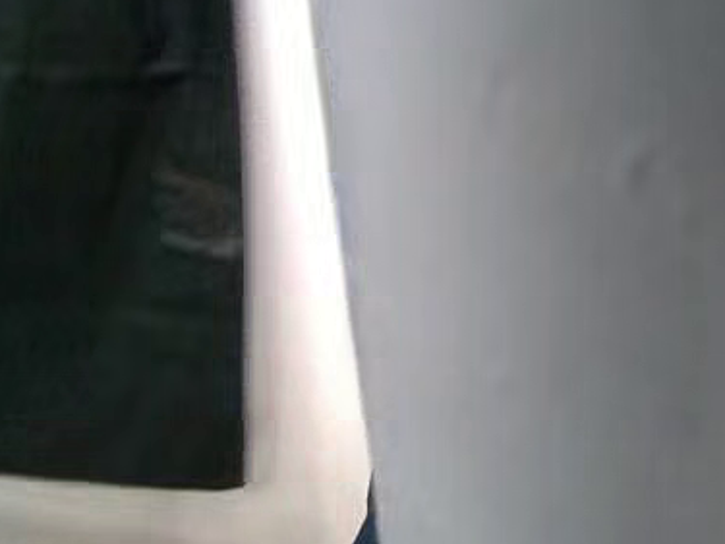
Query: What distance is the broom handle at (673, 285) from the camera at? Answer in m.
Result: Approximately 0.066 m.
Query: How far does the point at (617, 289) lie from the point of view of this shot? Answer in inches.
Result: Approximately 2.7 in.
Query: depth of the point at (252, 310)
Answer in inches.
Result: Approximately 26.9 in.
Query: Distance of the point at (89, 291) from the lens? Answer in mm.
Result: Approximately 667 mm.
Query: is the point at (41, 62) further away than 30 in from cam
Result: Nope.
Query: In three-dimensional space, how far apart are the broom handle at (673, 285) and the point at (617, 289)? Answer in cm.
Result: Approximately 0.5 cm.
